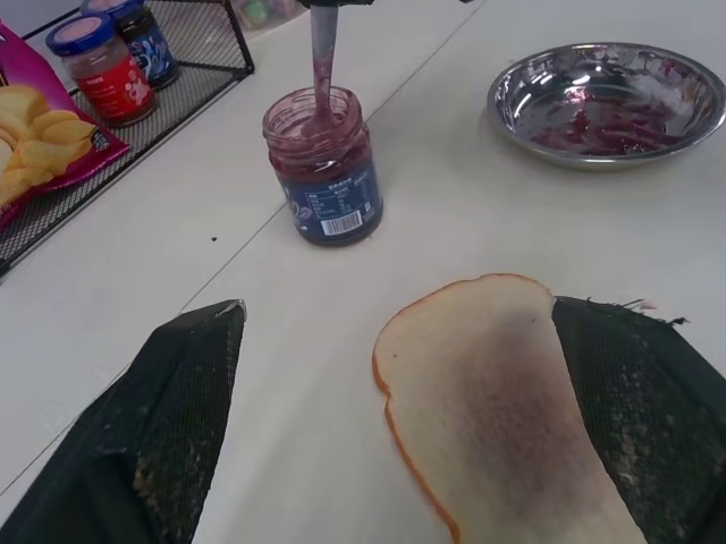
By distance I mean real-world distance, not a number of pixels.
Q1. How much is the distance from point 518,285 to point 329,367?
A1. 10.1 centimetres

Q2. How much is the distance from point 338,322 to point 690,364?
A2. 18.4 centimetres

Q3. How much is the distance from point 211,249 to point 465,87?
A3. 23.7 centimetres

